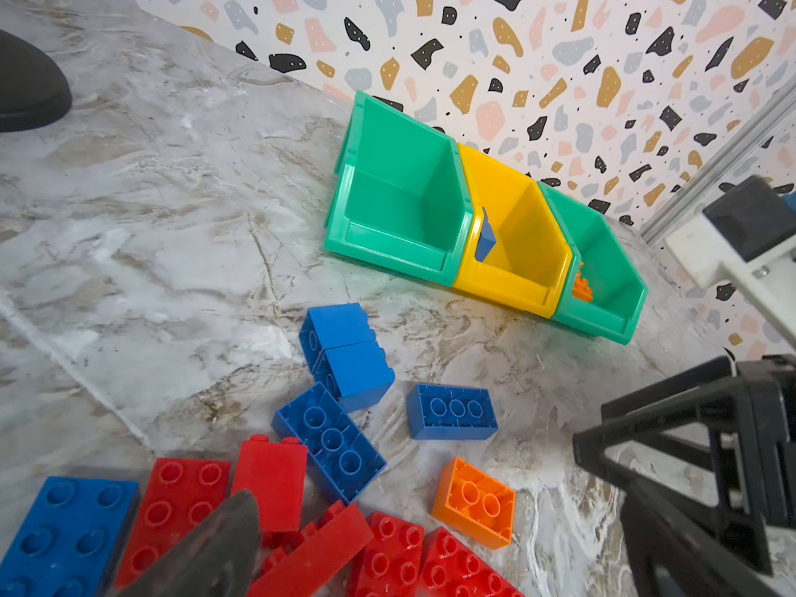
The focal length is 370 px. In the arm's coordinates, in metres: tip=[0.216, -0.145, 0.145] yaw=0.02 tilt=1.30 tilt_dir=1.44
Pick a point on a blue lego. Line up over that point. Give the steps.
Blue lego: at (55, 568)
Spot straight below the gripper: (321, 584)
Offset right in the image ≈ -0.097 m
Offset up in the image ≈ -0.001 m
Image right, in the arm's axes = (cos(yaw), sin(yaw)) = (cos(0.02), sin(0.02)) = (1.000, 0.020)
Image up, in the arm's axes = (-sin(yaw), cos(yaw)) = (-0.020, 1.000)
Move = offset right × image right + offset up × image up = -0.097 × (1.000, 0.020) + (-0.001) × (-0.020, 1.000) = (-0.097, -0.003) m
New position = tip + move = (0.216, -0.145) + (-0.097, -0.003) = (0.119, -0.148) m
Length of the move = √((-0.097)² + (-0.003)²) = 0.097 m
Already lined up (within 0.02 m)? 0.097 ≥ 0.02, so no
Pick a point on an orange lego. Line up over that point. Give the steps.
Orange lego: at (476, 499)
Spot straight below the gripper: (321, 584)
Offset right in the image ≈ 0.088 m
Offset up in the image ≈ 0.047 m
Image right, in the arm's axes = (cos(yaw), sin(yaw)) = (cos(0.02), sin(0.02)) = (1.000, 0.020)
Image up, in the arm's axes = (-sin(yaw), cos(yaw)) = (-0.020, 1.000)
Move = offset right × image right + offset up × image up = 0.088 × (1.000, 0.020) + 0.047 × (-0.020, 1.000) = (0.087, 0.049) m
New position = tip + move = (0.216, -0.145) + (0.087, 0.049) = (0.303, -0.096) m
Length of the move = √(0.087² + 0.049²) = 0.100 m
Already lined up (within 0.02 m)? 0.100 ≥ 0.02, so no
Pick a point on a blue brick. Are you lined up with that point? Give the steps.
Blue brick: at (451, 412)
Spot straight below the gripper: (321, 584)
Offset right in the image ≈ 0.072 m
Offset up in the image ≈ 0.099 m
Image right, in the arm's axes = (cos(yaw), sin(yaw)) = (cos(0.02), sin(0.02)) = (1.000, 0.020)
Image up, in the arm's axes = (-sin(yaw), cos(yaw)) = (-0.020, 1.000)
Move = offset right × image right + offset up × image up = 0.072 × (1.000, 0.020) + 0.099 × (-0.020, 1.000) = (0.070, 0.100) m
New position = tip + move = (0.216, -0.145) + (0.070, 0.100) = (0.286, -0.045) m
Length of the move = √(0.070² + 0.100²) = 0.122 m
Lined up (within 0.02 m)? 0.122 ≥ 0.02, so no
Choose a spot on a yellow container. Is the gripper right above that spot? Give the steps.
Yellow container: at (528, 220)
Spot straight below the gripper: (321, 584)
Offset right in the image ≈ 0.174 m
Offset up in the image ≈ 0.357 m
Image right, in the arm's axes = (cos(yaw), sin(yaw)) = (cos(0.02), sin(0.02)) = (1.000, 0.020)
Image up, in the arm's axes = (-sin(yaw), cos(yaw)) = (-0.020, 1.000)
Move = offset right × image right + offset up × image up = 0.174 × (1.000, 0.020) + 0.357 × (-0.020, 1.000) = (0.167, 0.360) m
New position = tip + move = (0.216, -0.145) + (0.167, 0.360) = (0.383, 0.215) m
Length of the move = √(0.167² + 0.360²) = 0.397 m
Lined up (within 0.02 m)? 0.397 ≥ 0.02, so no
